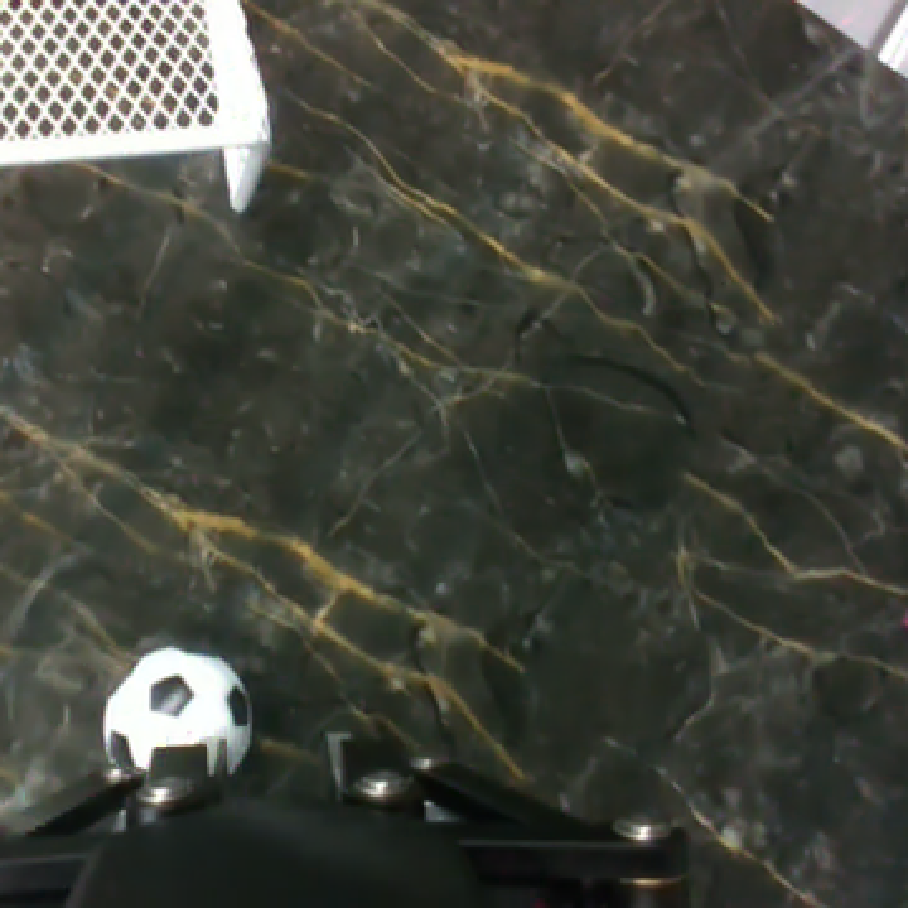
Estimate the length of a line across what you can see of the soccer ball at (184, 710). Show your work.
Physical span ~ 3.4 cm
Opposite edges: (107, 707), (251, 713)
Apparent span = sqrt((251 - 107)**2 + (713 - 707)**2) = 144 px
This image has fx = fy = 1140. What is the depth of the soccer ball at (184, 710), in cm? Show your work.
Distance from the camera = focal length * physical span / apparent span = 1140 * 3.4 / 144 = 26.9 cm
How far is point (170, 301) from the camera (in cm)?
30.2
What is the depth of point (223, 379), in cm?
30.3
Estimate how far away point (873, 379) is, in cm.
33.1
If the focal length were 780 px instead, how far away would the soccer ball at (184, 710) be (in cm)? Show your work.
Distance from the camera = focal length * physical span / apparent span = 780 * 3.4 / 144 = 18.4 cm
